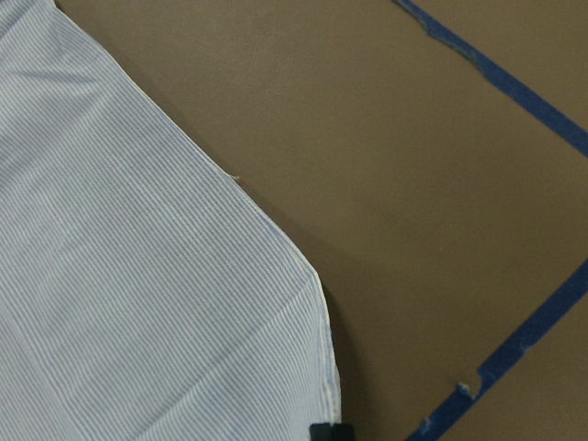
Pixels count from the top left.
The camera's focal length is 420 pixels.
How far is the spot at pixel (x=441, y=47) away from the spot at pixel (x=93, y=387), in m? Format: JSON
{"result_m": 0.271}
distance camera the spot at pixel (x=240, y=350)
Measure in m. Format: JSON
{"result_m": 0.225}
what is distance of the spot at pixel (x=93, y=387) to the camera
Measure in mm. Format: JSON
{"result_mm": 237}
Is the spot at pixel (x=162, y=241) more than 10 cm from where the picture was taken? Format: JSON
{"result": true}
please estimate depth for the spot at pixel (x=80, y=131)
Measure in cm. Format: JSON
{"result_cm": 27.1}
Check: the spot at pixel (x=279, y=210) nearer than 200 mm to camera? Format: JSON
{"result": false}
